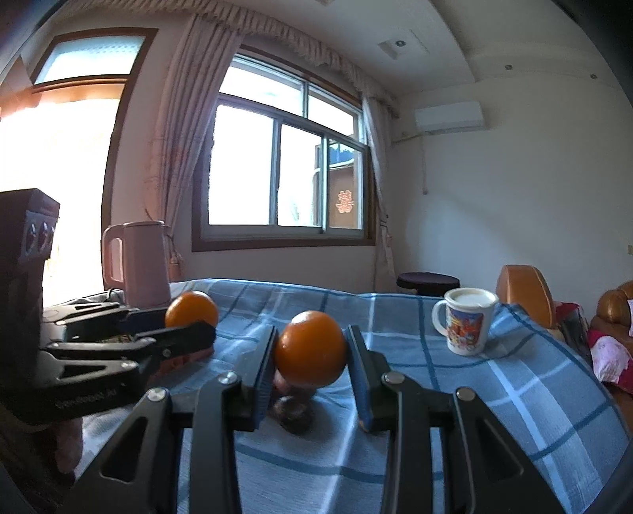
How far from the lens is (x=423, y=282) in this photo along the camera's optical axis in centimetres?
194.9

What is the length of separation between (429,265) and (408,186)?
929 millimetres

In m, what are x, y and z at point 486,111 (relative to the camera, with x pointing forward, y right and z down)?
(1.598, 1.869, -1.673)

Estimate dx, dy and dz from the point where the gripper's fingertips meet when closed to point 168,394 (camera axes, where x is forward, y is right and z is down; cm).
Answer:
(-6.4, -5.0, 0.7)

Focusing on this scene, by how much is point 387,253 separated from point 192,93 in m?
2.293

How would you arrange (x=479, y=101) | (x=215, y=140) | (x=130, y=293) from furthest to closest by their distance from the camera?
1. (x=479, y=101)
2. (x=215, y=140)
3. (x=130, y=293)

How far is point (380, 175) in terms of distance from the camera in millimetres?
2332

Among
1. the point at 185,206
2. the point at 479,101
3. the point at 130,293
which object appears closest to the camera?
the point at 130,293

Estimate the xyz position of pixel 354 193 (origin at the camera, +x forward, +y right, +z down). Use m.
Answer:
(2.451, 0.480, -0.815)

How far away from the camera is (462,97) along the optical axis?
174.9 centimetres

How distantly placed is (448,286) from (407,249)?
0.863 metres

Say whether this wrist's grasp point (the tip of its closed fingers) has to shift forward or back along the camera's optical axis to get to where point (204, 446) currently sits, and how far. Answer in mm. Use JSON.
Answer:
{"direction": "back", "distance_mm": 82}

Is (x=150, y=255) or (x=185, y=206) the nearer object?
(x=150, y=255)

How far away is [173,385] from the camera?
0.249 m

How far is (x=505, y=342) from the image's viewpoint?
299 mm

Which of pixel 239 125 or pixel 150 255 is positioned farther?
pixel 239 125

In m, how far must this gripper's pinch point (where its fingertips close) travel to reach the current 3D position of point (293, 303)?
0.409

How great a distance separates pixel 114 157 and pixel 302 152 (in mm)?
1472

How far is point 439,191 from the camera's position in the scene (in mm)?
2232

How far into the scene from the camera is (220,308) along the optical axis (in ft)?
1.781

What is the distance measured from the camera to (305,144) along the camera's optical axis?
6.239ft

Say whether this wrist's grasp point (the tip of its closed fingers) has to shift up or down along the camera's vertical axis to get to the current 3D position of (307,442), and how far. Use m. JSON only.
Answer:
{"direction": "down", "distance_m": 0.124}

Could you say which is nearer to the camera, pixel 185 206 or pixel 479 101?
pixel 185 206

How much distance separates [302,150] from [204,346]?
6.718 ft

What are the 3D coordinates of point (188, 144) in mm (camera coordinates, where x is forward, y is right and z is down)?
(1055, -644, -677)

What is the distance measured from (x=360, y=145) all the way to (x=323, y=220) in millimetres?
997

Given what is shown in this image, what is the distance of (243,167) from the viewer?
1535 millimetres
